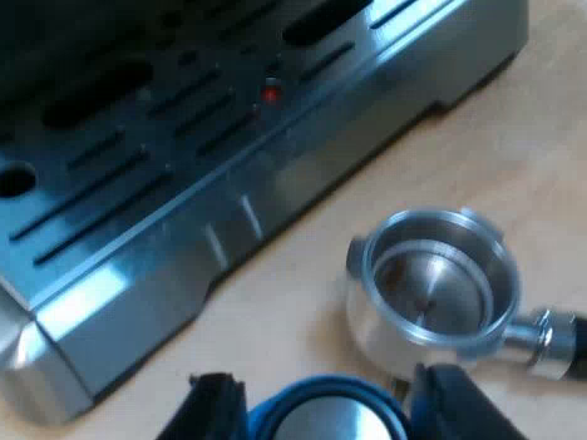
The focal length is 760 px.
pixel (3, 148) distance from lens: 319 mm
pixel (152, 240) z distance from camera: 293 mm
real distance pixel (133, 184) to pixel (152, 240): 27 mm
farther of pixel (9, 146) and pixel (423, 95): pixel (423, 95)
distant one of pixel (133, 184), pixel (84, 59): pixel (84, 59)
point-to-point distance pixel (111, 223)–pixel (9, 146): 62 mm
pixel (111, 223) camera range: 295 mm
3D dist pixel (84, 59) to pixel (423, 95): 160 mm
